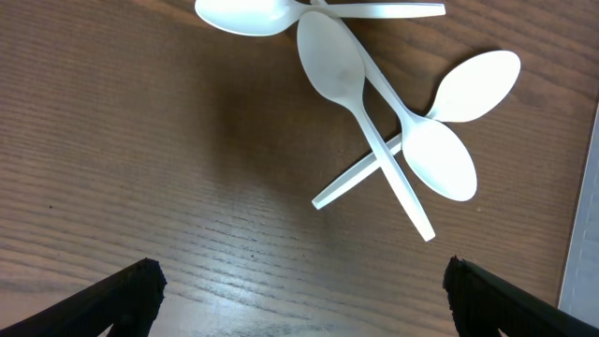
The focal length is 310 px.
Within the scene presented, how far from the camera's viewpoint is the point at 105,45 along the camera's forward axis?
0.635ft

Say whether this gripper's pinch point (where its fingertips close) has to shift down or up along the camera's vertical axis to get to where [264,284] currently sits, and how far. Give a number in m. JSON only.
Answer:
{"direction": "down", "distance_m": 0.045}

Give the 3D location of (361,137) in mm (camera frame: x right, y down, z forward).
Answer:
(42, -22, 211)

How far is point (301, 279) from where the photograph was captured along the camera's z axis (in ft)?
0.69

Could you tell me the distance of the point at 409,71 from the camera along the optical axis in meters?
0.21

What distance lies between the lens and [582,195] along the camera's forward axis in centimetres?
22.8

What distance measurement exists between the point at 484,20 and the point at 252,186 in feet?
0.68

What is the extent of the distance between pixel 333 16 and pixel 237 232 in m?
0.16

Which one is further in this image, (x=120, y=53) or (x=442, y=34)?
(x=442, y=34)

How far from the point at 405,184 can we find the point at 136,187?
0.18 meters

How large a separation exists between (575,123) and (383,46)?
0.16m

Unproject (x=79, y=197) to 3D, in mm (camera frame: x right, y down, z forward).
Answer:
(-143, 19, 194)

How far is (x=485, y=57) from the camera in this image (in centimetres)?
20.6

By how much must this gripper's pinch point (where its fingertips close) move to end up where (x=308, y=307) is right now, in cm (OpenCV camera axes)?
(0.6, 6.2, 11.5)

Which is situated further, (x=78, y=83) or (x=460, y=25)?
(x=460, y=25)

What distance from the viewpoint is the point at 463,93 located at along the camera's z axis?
8.22 inches

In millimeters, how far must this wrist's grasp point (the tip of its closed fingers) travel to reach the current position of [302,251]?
116

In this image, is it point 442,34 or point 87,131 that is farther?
point 442,34

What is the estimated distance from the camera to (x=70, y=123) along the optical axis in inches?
7.57

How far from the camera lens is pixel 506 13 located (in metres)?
0.22

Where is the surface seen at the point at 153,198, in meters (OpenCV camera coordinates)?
(-0.097, 0.020, 0.198)

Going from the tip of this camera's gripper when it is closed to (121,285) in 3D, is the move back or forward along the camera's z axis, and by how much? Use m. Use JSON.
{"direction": "back", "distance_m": 0.020}

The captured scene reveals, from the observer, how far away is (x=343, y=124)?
0.689 feet

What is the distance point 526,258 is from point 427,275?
0.259ft

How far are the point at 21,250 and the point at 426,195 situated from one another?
27.0 centimetres
